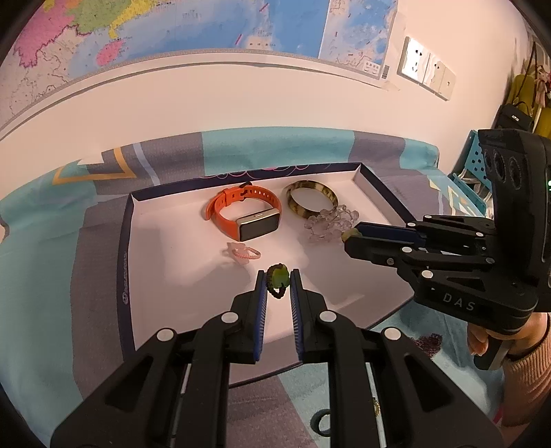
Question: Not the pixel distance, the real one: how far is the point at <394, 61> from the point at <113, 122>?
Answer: The straight-line distance between the point at <394, 61> and the point at <113, 122> is 46.0 centimetres.

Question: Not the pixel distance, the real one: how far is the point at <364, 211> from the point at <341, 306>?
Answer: The straight-line distance between the point at <364, 211> and the point at <341, 306> is 13.5 centimetres.

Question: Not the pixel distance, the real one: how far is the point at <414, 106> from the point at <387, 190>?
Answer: The straight-line distance between the point at <414, 106> and the point at <387, 190> is 29.0 centimetres.

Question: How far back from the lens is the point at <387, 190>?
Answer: From where the picture was taken, the point at <387, 190> is about 24.7 centimetres away.

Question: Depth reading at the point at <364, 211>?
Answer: The estimated depth of the point at <364, 211> from the camera is 25.2 centimetres.

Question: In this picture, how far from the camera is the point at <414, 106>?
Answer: In this image, the depth of the point at <414, 106> is roughly 34.7 centimetres.

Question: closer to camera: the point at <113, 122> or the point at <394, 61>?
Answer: Between the point at <113, 122> and the point at <394, 61>, the one closer to the camera is the point at <113, 122>.

